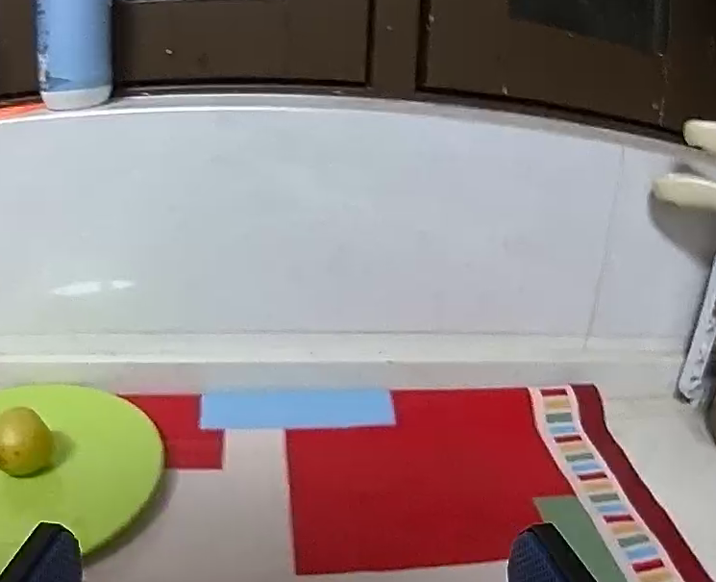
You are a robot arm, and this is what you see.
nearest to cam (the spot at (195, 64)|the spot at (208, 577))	The spot at (208, 577)
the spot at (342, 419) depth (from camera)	47 cm
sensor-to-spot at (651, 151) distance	48 cm
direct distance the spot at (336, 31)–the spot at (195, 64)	12 cm
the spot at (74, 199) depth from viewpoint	42 cm
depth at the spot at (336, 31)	47 cm
